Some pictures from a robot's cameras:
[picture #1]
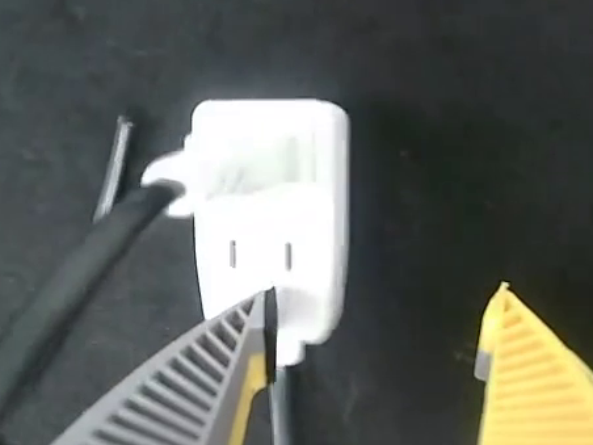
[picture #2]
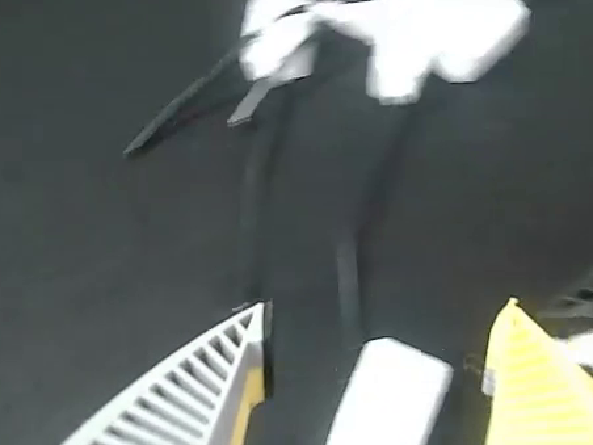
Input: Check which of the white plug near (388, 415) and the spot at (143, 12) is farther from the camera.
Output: spot at (143, 12)
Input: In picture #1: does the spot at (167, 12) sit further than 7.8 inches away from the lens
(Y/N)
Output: N
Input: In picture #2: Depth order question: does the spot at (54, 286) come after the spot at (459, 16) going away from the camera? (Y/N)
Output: N
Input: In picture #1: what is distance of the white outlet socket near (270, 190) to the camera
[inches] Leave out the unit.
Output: 5.0
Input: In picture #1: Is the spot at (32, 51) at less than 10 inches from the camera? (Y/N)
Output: Y
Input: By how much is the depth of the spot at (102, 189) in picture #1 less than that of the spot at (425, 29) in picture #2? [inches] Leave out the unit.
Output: 6.5
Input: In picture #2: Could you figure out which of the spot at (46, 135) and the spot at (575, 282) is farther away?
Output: spot at (46, 135)
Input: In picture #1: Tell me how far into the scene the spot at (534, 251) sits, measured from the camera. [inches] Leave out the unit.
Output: 5.3
